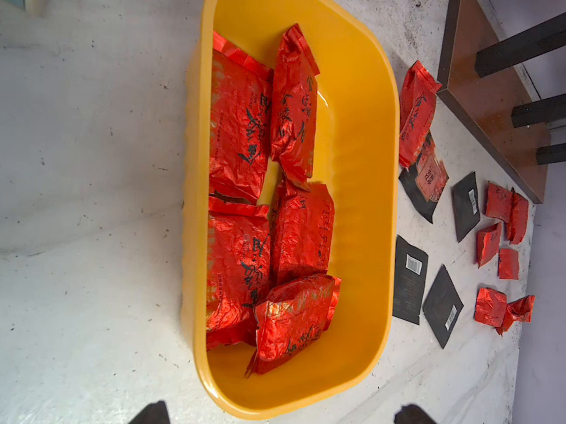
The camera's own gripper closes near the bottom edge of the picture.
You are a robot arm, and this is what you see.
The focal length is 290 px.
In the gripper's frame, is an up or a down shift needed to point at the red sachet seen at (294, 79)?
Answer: up
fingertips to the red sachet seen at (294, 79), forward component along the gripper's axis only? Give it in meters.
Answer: about 0.167 meters
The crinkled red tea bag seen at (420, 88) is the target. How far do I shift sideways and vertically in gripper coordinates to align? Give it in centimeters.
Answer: right 14.0 centimeters / up 9.5 centimeters
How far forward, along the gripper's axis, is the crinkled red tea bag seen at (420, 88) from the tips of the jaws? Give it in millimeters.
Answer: about 286 millimeters
